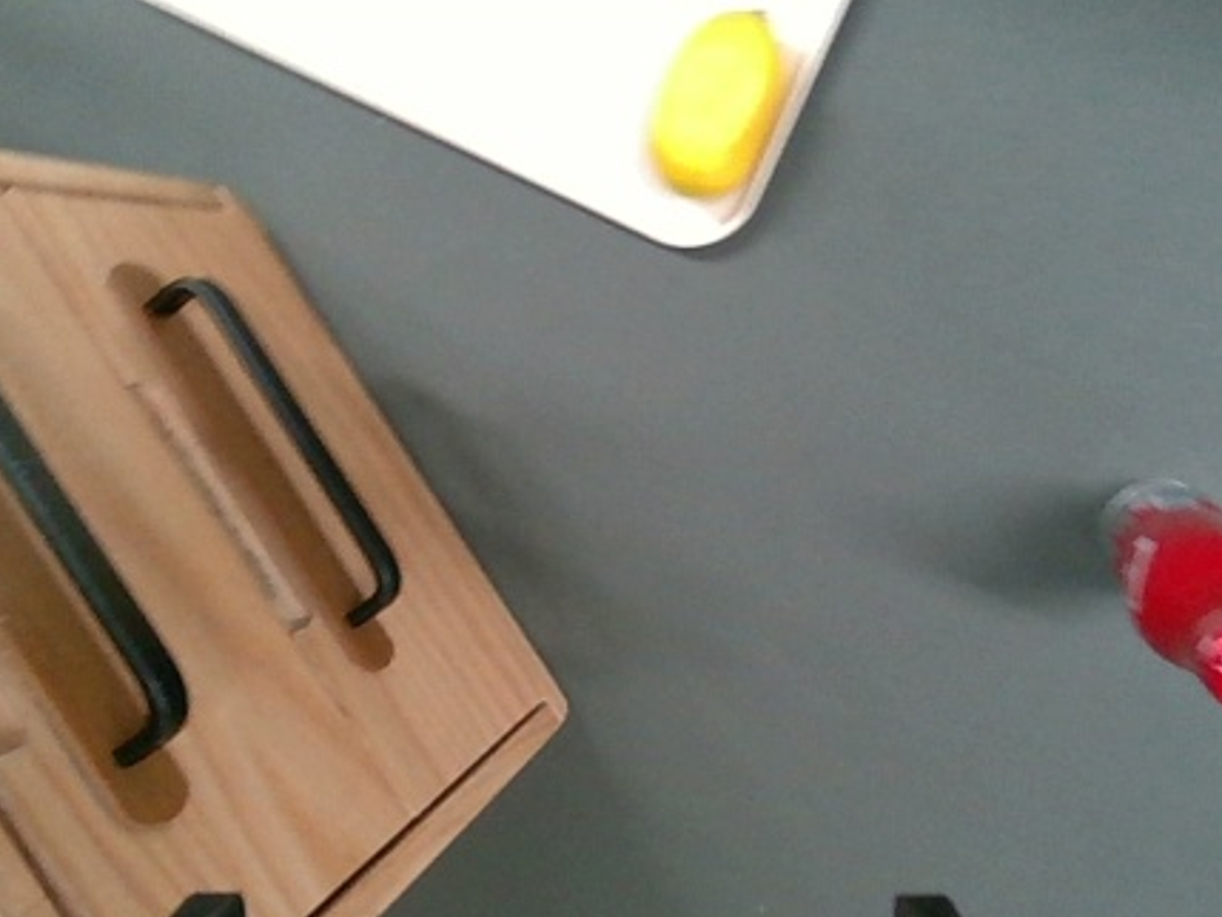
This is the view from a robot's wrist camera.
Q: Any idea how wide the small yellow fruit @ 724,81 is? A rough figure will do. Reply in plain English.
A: For the small yellow fruit @ 724,81, the width is 50 mm.
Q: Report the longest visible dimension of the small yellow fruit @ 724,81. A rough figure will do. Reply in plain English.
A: Measured end to end, the small yellow fruit @ 724,81 is approximately 78 mm.
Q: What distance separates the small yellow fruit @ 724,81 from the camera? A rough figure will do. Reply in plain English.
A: Looking through the camera, the small yellow fruit @ 724,81 is about 470 mm away.
